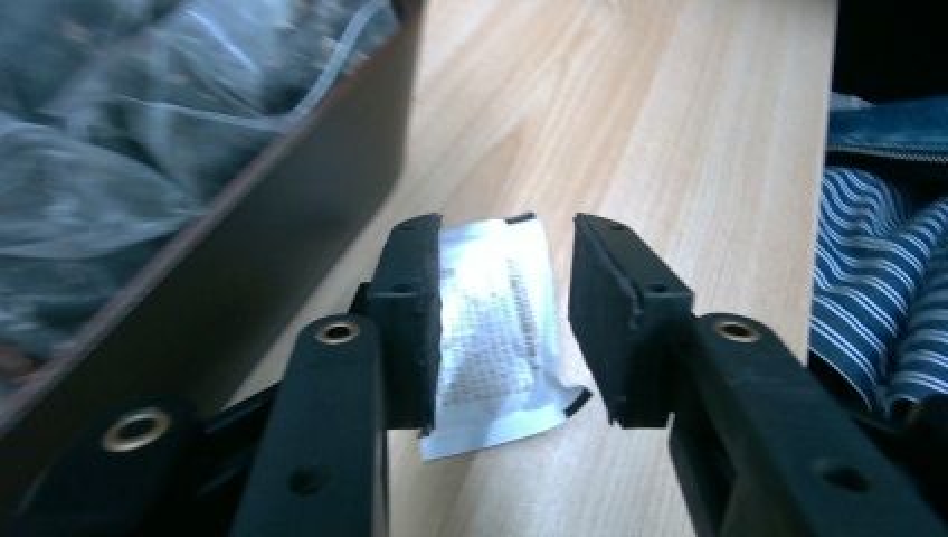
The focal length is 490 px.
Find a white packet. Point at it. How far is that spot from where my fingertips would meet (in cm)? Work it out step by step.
Where the fingertips would meet: pixel (495, 247), depth ~ 10.8 cm
White packet: pixel (504, 399), depth ~ 13.3 cm
Ahead = object depth - fingertip depth = 13.3 - 10.8 = 2.5 cm
Right of the fingertips ~ 0.3 cm
Down from the fingertips ~ 4.0 cm
Straight-line distance = sqrt(ahead**2 + right**2 + down**2) = sqrt(2.5**2 + 0.3**2 + 4.0**2) = 4.7 cm
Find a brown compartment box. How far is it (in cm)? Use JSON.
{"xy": [175, 341], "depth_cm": 8.4}
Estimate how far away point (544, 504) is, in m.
0.126
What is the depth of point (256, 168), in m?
0.081
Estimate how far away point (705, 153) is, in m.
0.200
